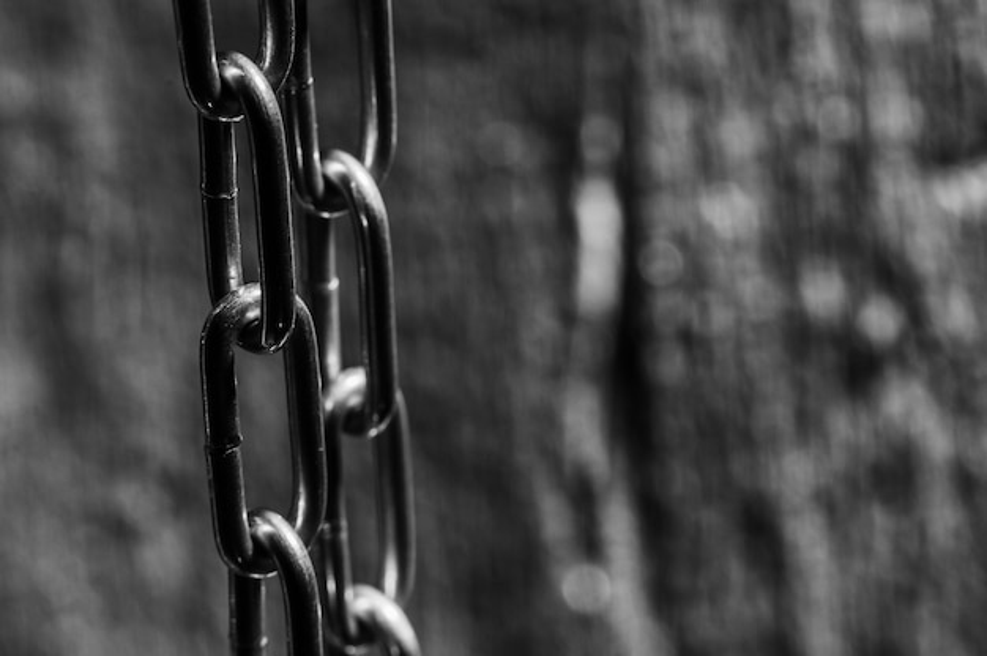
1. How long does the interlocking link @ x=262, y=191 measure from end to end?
3.9 cm end to end.
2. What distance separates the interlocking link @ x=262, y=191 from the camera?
22.1 cm from the camera.
